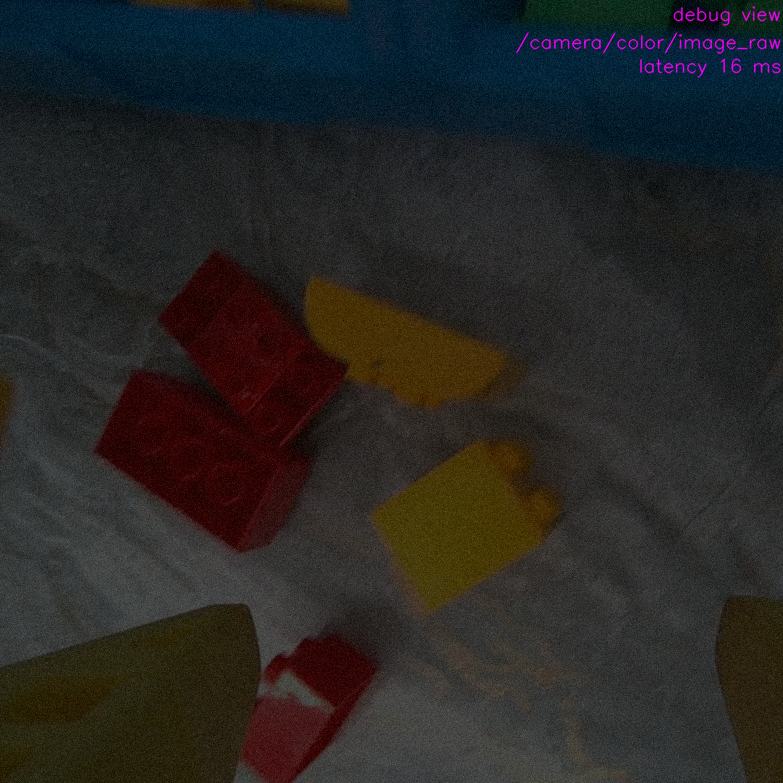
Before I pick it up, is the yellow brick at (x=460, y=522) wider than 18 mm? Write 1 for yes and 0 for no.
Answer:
1
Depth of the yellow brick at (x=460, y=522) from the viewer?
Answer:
From where the picture was taken, the yellow brick at (x=460, y=522) is about 169 mm away.
